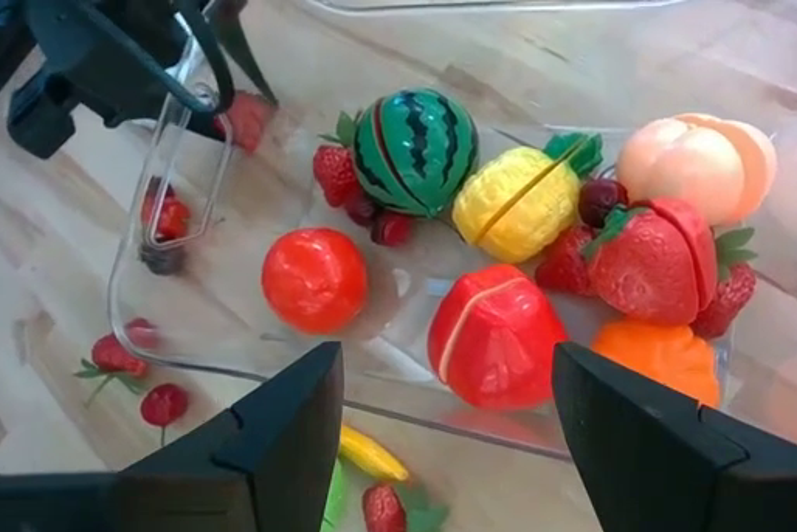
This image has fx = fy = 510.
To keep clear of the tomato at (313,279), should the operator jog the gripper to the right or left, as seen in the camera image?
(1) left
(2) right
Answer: 2
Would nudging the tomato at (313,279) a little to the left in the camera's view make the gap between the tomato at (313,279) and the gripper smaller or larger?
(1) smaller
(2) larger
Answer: 2
